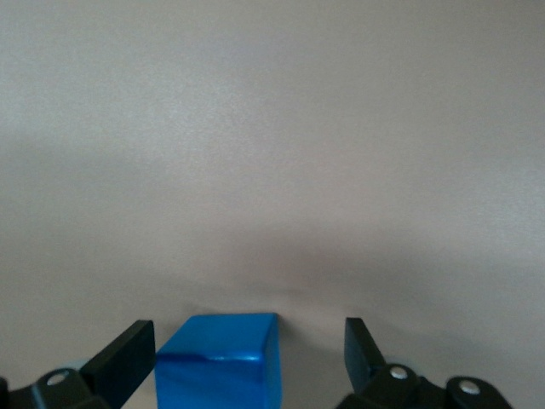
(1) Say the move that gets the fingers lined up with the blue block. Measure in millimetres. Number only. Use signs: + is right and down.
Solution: (-12, +2)
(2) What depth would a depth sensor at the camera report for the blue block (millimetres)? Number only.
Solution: 136
